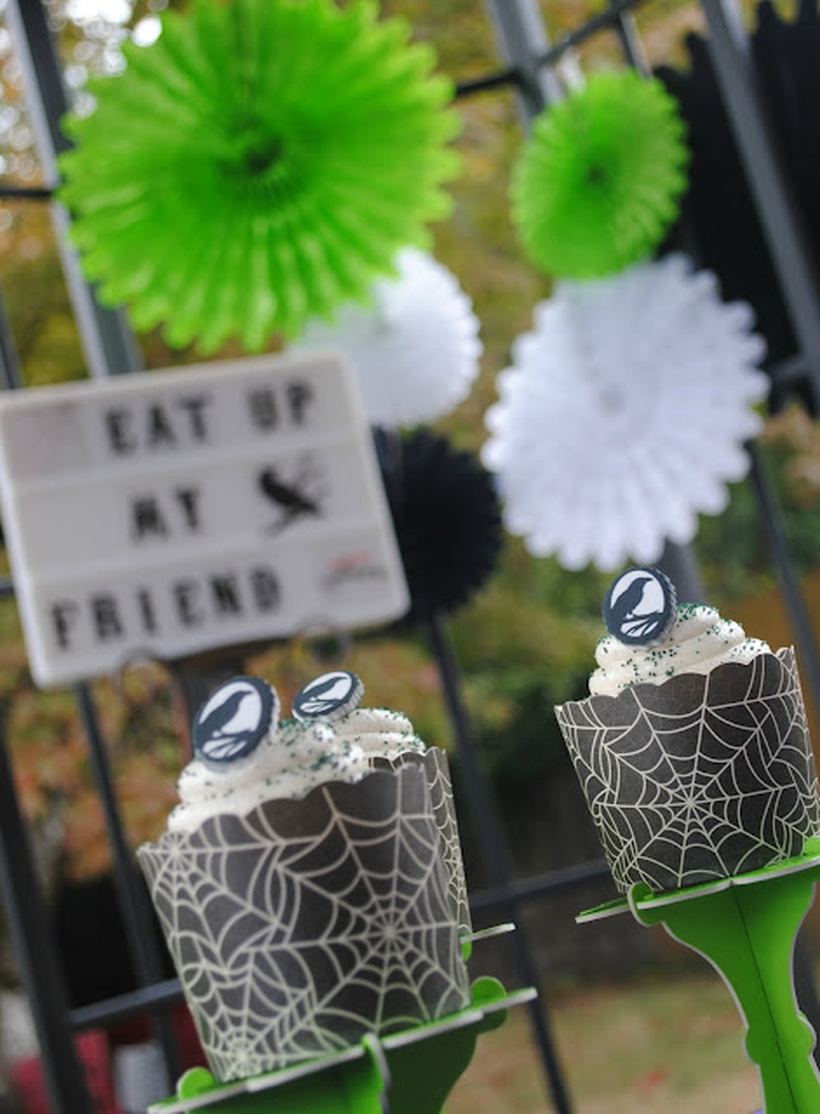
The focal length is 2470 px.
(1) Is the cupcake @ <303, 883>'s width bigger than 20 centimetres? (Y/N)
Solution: N
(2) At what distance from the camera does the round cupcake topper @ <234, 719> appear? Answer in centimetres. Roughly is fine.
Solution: 59 centimetres.
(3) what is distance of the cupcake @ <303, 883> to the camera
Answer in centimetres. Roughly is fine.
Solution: About 57 centimetres.
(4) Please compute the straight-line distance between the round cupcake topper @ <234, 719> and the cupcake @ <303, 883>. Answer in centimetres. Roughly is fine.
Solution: roughly 4 centimetres
